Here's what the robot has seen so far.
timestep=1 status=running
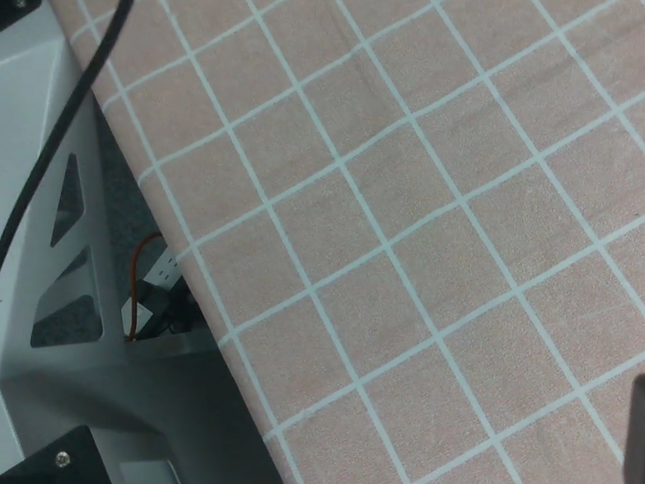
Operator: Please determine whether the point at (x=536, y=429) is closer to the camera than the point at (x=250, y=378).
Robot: Yes
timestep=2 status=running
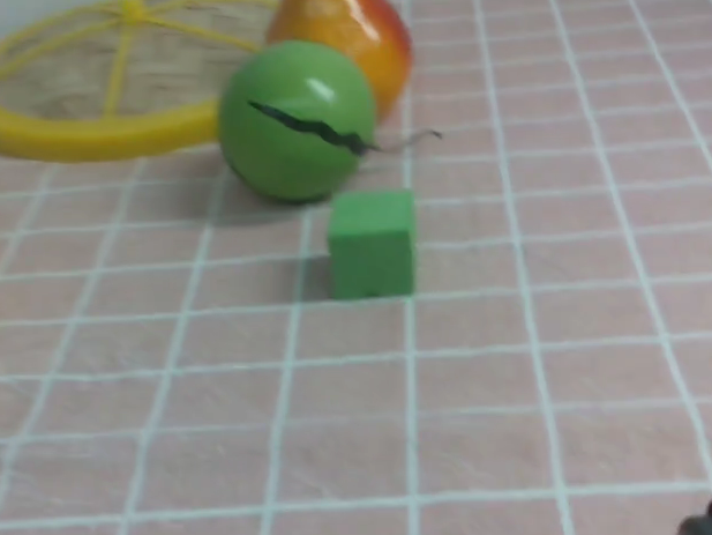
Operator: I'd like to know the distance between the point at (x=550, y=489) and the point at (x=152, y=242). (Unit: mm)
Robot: 238
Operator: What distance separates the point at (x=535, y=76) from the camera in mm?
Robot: 600
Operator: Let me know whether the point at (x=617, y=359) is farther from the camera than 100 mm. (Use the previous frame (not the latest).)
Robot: Yes
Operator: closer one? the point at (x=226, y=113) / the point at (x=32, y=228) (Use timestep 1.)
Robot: point at (x=226, y=113)
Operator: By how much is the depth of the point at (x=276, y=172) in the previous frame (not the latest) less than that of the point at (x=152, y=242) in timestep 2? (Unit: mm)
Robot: 126
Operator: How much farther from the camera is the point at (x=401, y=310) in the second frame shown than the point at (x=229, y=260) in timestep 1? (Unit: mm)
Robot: 67
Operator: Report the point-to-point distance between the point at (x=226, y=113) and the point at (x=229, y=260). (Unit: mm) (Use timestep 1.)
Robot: 78
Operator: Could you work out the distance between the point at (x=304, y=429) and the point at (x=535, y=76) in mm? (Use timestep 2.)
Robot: 303
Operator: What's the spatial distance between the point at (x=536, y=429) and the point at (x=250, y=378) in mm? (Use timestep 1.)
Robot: 128
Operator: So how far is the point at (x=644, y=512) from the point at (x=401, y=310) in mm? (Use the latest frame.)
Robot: 138
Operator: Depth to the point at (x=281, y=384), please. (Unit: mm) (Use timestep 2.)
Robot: 396
